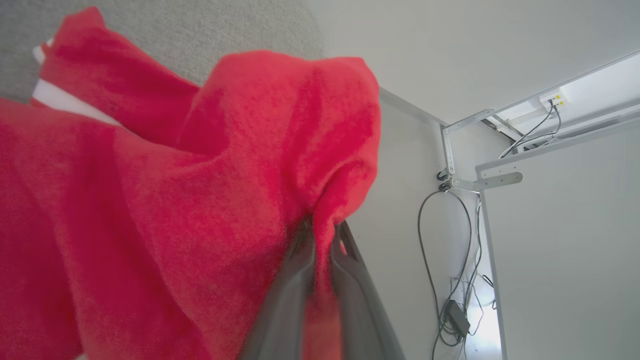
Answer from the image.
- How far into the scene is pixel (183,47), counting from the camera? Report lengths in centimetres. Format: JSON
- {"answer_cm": 17.6}
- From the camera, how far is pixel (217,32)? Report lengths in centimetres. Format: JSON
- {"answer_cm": 19.9}
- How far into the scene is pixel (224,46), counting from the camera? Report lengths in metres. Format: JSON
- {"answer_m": 0.199}
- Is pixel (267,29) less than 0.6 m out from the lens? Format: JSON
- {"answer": true}
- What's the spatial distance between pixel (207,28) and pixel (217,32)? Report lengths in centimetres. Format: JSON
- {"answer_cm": 0.8}
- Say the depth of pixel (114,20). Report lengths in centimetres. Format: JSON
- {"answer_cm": 15.0}
